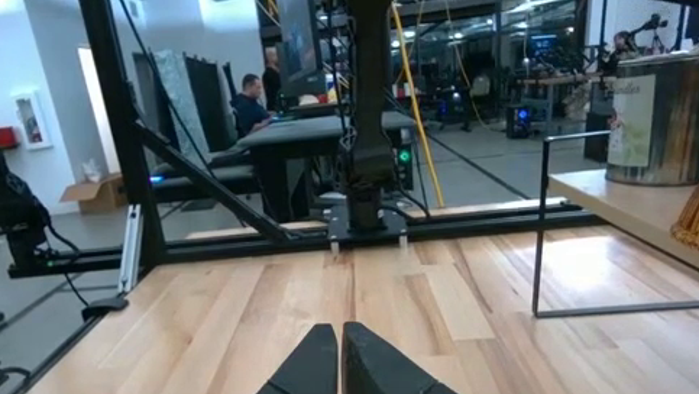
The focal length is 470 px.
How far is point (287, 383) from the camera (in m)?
0.073
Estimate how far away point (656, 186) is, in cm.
35.4
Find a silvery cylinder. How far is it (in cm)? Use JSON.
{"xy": [672, 86], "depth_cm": 32.8}
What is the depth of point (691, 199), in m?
0.269
